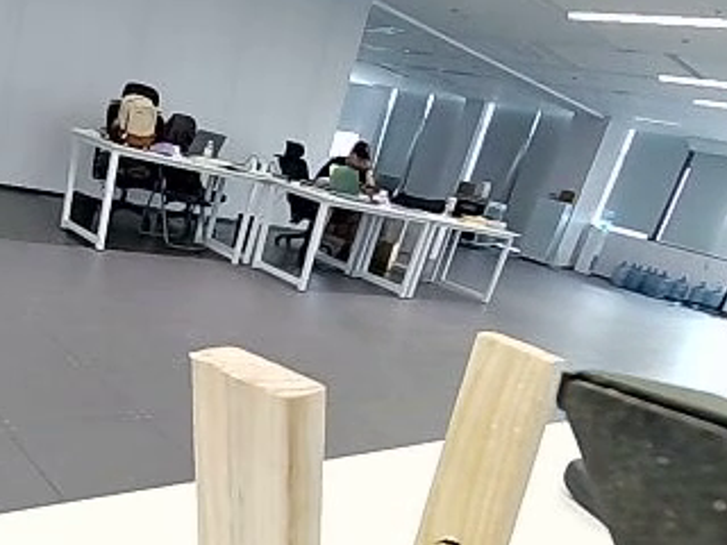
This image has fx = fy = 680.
Operator: point (646, 425) further from lens than point (571, 512)
Robot: No
Operator: Which is closest to the camera between point (260, 478) and point (503, 466)?
Robot: point (260, 478)
Operator: Of point (248, 521) and point (582, 387), which lies nearer to the camera?
Robot: point (582, 387)
Operator: Point (682, 496) — depth? [cm]
Robot: 8.0
Operator: Estimate how far point (646, 425) lies from point (571, 512) in the physical scene. [cm]
Robot: 72.1
